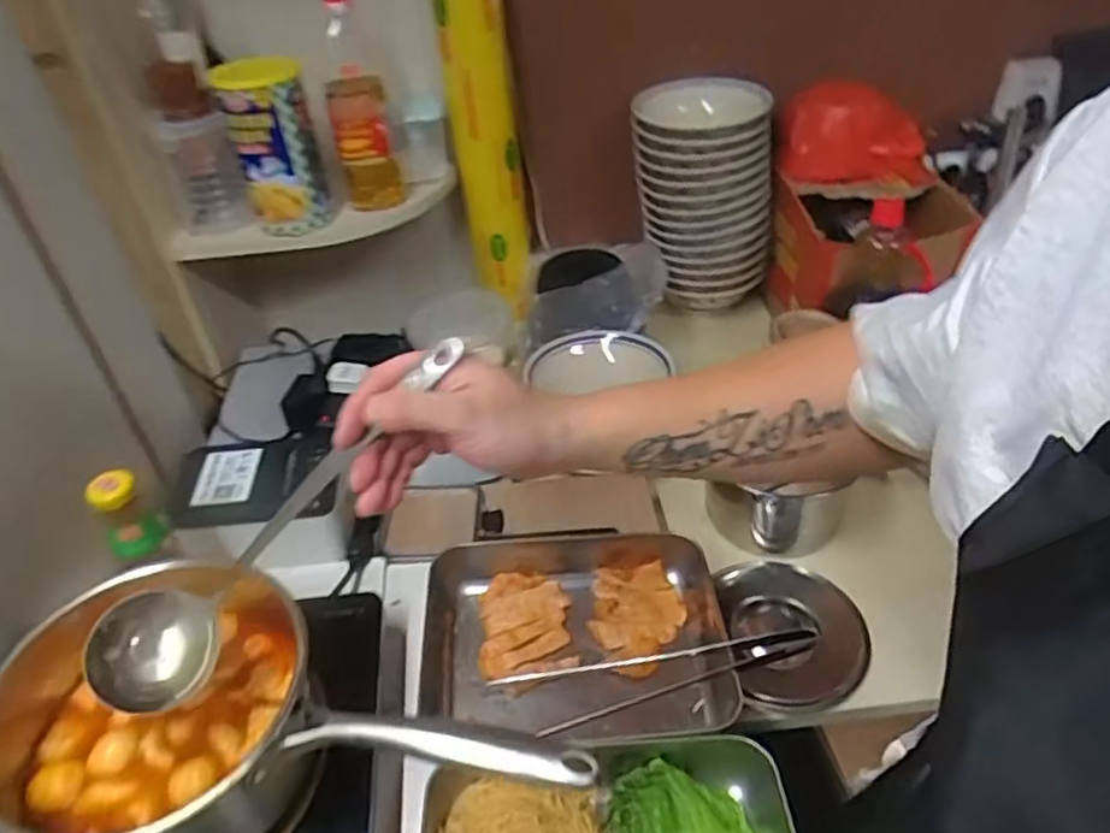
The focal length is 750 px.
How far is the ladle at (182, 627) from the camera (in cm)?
43.5
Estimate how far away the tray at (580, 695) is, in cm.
66.4
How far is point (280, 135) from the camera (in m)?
0.878
